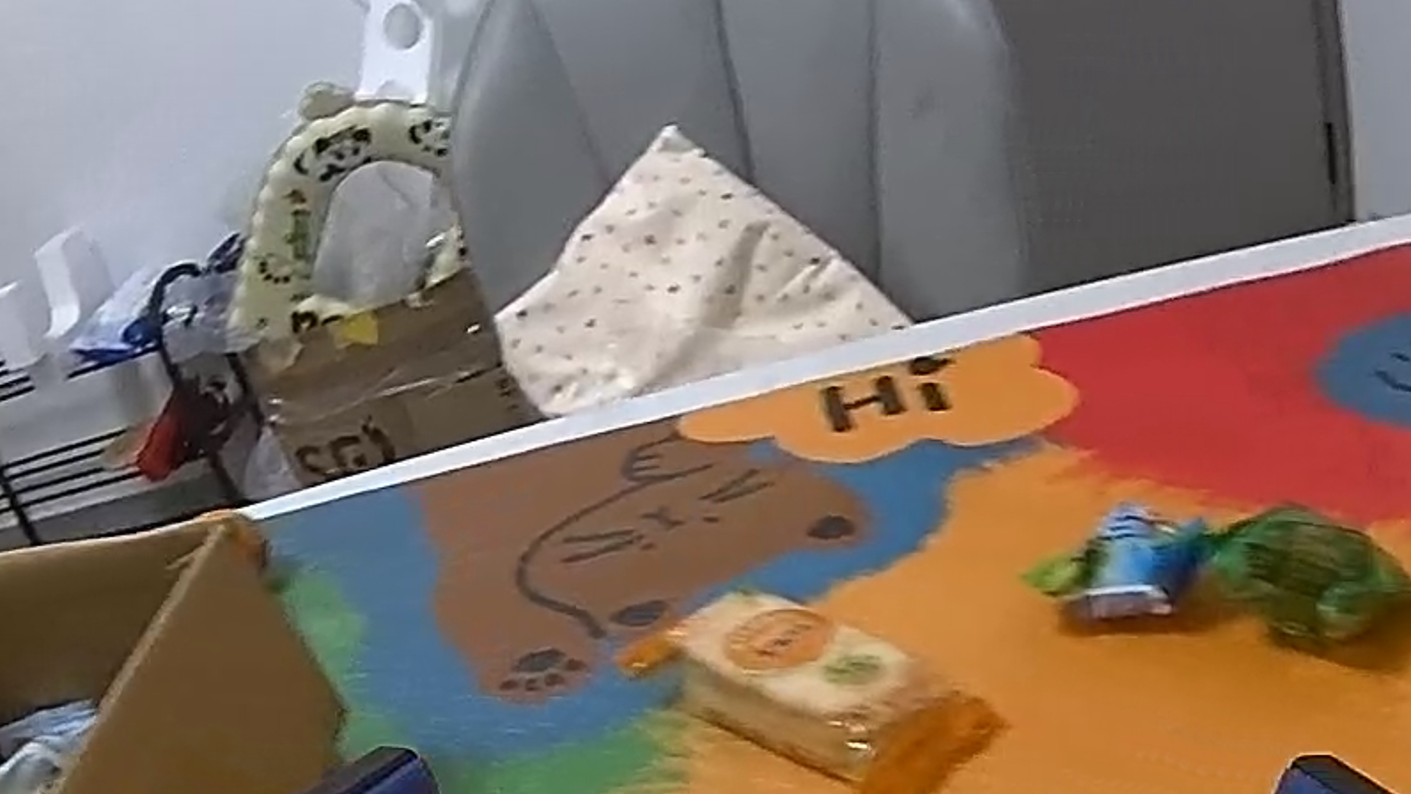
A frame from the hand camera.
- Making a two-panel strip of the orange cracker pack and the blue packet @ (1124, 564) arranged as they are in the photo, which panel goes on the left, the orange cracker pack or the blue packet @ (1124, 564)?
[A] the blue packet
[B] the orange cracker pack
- [B] the orange cracker pack
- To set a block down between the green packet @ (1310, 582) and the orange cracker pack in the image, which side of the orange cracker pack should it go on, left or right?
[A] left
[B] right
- [B] right
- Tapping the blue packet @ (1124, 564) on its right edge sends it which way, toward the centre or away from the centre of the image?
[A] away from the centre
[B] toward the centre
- [B] toward the centre
